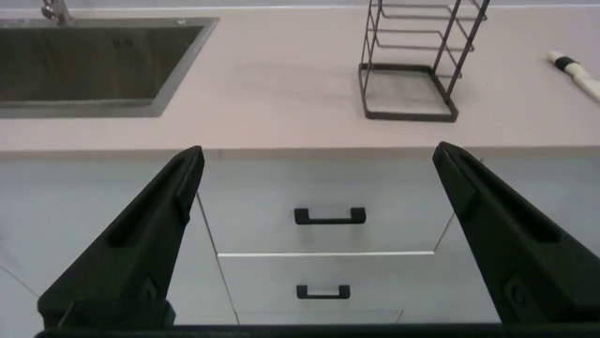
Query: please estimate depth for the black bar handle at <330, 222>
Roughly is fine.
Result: 437 mm
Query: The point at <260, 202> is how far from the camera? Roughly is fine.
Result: 416 mm
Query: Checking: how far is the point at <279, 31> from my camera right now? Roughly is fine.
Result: 646 mm
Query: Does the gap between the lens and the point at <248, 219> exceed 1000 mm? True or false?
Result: False
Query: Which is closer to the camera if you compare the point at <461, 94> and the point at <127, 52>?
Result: The point at <461, 94>
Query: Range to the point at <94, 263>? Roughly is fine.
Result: 73 mm
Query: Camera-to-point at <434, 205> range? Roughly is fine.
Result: 427 mm
